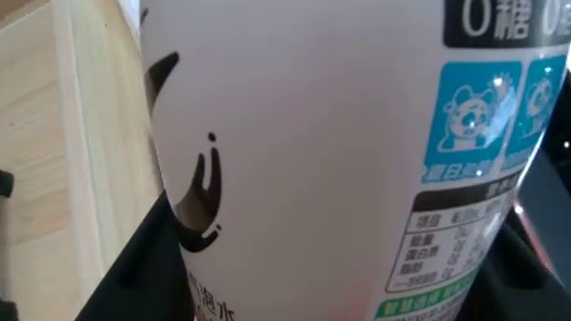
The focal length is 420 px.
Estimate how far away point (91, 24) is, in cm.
42.0
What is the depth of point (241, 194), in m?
0.062
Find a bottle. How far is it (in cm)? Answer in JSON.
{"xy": [313, 145], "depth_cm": 5.5}
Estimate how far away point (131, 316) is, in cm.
7.5
